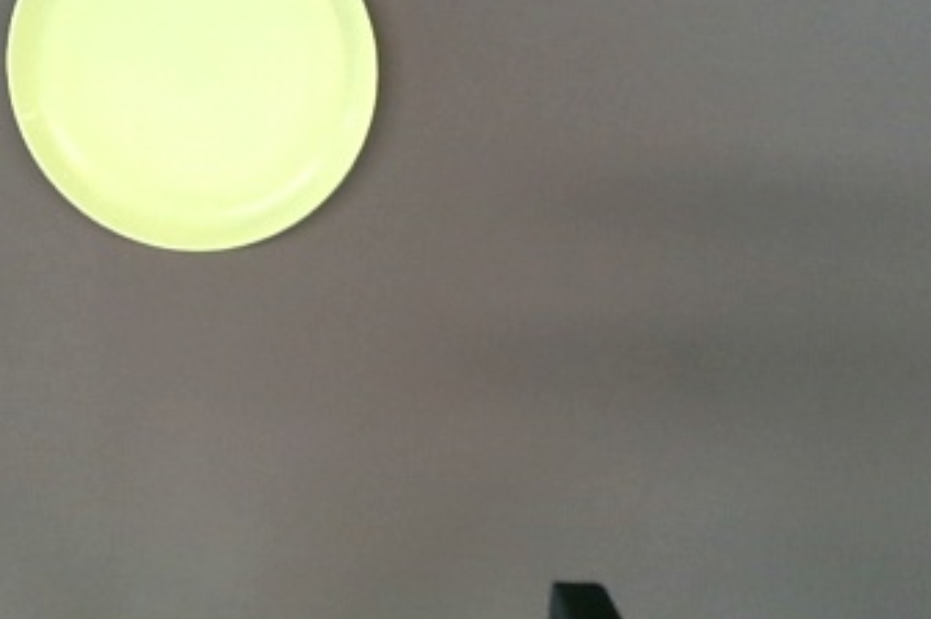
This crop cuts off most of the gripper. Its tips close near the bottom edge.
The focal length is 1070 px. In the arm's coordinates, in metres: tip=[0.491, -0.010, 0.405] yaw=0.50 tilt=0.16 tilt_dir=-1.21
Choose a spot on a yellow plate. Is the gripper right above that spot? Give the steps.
Yellow plate: pixel (194, 67)
Going straight down, the gripper lands at: (305, 120)
Gap right in the image ≈ -0.057 m
Gap up in the image ≈ 0.028 m
Image right, in the arm's axes = (cos(yaw), sin(yaw)) = (cos(0.50), sin(0.50)) = (0.878, 0.479)
Image up, in the arm's axes = (-sin(yaw), cos(yaw)) = (-0.479, 0.878)
Move = gap right × image right + gap up × image up = -0.057 × (0.878, 0.479) + 0.028 × (-0.479, 0.878) = (-0.063, -0.003) m
New position = tip + move = (0.491, -0.010) + (-0.063, -0.003) = (0.428, -0.013) m
Length of the move = √((-0.063)² + (-0.003)²) = 0.063 m
Lined up (within 0.02 m)? 0.063 ≥ 0.02, so no
